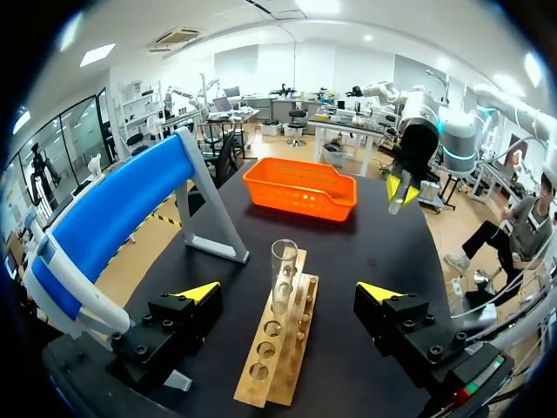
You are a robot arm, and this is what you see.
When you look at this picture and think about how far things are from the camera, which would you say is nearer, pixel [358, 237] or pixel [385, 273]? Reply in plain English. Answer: The closer one is pixel [385, 273].
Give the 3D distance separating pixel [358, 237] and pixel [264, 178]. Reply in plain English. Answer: ~0.339 m
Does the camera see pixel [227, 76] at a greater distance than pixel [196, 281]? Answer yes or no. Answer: yes
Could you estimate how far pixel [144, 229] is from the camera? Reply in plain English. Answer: That's 1.501 m.
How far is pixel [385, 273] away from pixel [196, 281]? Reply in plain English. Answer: About 0.399 m.
